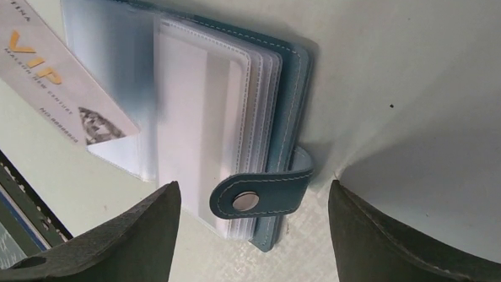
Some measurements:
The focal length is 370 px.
the white credit card near (24, 52) side relative to gripper (left/right) ... Left.
TCP advance needed to reach the white credit card near (24, 52) ... 0.049m.
